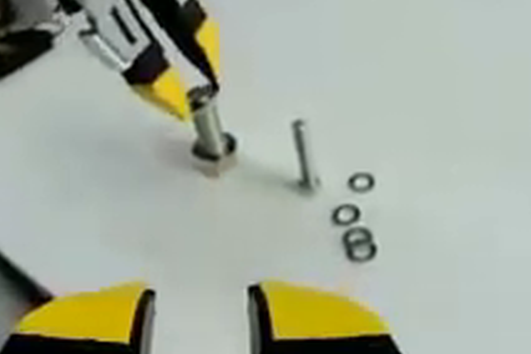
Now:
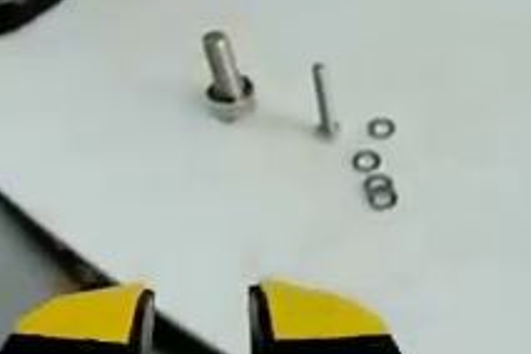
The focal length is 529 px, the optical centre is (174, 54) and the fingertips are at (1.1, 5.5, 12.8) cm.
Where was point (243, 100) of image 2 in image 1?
[226, 157]
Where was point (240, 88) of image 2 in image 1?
[224, 145]
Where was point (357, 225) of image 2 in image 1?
[337, 276]
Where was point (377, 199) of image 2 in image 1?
[356, 252]
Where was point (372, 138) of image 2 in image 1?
[352, 192]
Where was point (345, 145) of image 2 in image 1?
[325, 200]
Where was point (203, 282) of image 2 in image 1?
[190, 336]
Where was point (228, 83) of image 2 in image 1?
[212, 141]
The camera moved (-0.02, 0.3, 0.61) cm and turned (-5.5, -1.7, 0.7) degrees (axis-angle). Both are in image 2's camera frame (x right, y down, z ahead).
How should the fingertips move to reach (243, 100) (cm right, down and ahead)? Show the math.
In image 1: (226, 157)
Lens distortion: small
Without the rotation = (226, 157) rotated by (5.5, 1.7, -0.7) degrees = (242, 105)
Parallax in y = 105 - 100 = 5 px, too small to triangulate
Depth ~ 38.8 cm
Right of the camera = (x - centre x) * depth / focal length = (243 - 174) * 38.8 / 529 = 5.1 cm
Down from the camera = (y - centre y) * depth / focal length = (100 - 54) * 38.8 / 529 = 3.4 cm
From the fingertips = (right, down, depth) - fingertips = (5.1, 3.4, 38.8) - (1.1, 5.5, 12.8) = (4.0, -2.1, 26.0) cm
If I closed now, would that point be between the fingertips? no
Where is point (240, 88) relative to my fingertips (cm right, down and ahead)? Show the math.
In image 1: (224, 145)
Lens distortion: small
Without the rotation = (224, 145) rotated by (5.5, 1.7, -0.7) degrees = (240, 93)
Parallax in y = 93 - 88 = 5 px, too small to triangulate
Depth ~ 38.9 cm
Right of the camera = (x - centre x) * depth / focal length = (240 - 174) * 38.9 / 529 = 4.9 cm
Down from the camera = (y - centre y) * depth / focal length = (88 - 54) * 38.9 / 529 = 2.5 cm
From the fingertips = (right, down, depth) - fingertips = (4.9, 2.5, 38.9) - (1.1, 5.5, 12.8) = (3.8, -3.0, 26.1) cm
If I closed now, would that point be between the fingertips? no
